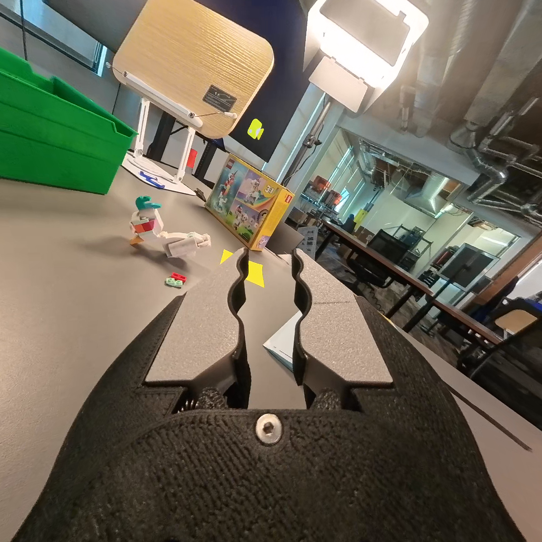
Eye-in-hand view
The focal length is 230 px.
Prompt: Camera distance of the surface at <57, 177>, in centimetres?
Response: approx. 28 cm

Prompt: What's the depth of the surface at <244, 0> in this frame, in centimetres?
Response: approx. 132 cm

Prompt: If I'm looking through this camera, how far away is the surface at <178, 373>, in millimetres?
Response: approx. 66 mm

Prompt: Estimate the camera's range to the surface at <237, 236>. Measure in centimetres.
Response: approx. 50 cm

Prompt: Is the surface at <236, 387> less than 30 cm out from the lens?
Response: yes

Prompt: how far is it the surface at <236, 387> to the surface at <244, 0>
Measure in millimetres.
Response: approx. 2019 mm

